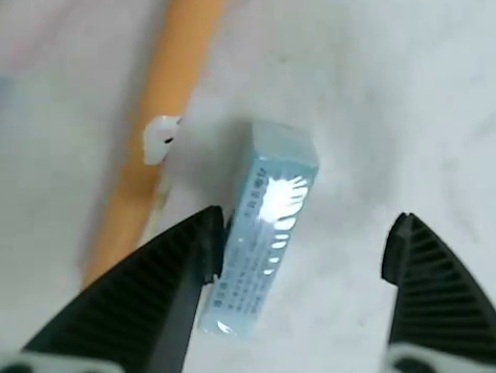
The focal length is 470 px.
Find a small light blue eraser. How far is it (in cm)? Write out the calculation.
Position in the image: (280, 164)
Opposite edges: (229, 223), (290, 240)
Apparent size = sqrt((290 - 229)**2 + (240 - 223)**2) = 63 px
True size ~ 1.7 cm
Depth = focal length * true size / apparent size = 470 * 1.7 / 63 = 12.7 cm
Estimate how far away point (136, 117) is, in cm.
12.7
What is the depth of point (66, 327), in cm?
8.5
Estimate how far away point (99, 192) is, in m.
0.14
